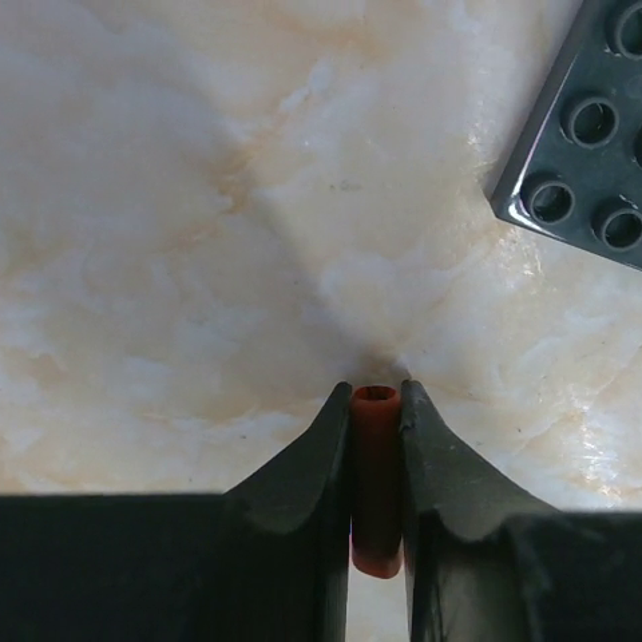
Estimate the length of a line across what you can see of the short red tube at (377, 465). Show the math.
Real size ≈ 4.4 cm
Opposite edges: (377, 385), (377, 577)
Size in the image = 577 - 385 = 192 px
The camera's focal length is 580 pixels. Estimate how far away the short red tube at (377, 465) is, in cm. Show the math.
Depth = focal length × real size / size in the image = 580 × 4.4 / 192 = 13.3 cm
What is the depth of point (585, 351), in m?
0.144
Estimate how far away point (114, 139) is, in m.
0.118
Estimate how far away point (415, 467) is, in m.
0.094
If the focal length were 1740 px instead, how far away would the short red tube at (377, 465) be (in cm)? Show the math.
Depth = focal length × real size / size in the image = 1740 × 4.4 / 192 = 39.9 cm
